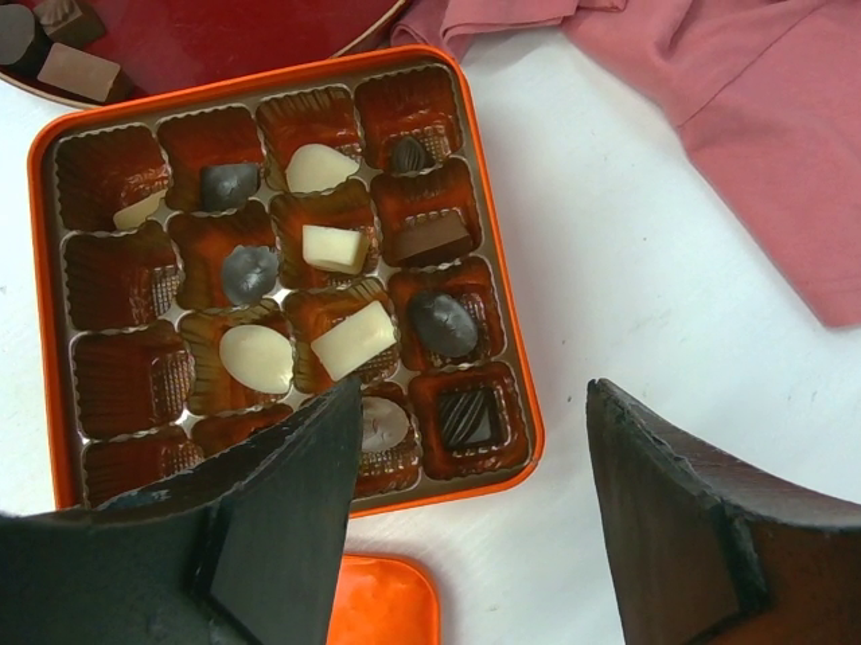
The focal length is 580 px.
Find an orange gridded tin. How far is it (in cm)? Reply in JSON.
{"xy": [151, 409], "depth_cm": 26.8}
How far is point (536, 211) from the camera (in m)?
0.288
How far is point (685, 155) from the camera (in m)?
0.292
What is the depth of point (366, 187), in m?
0.242
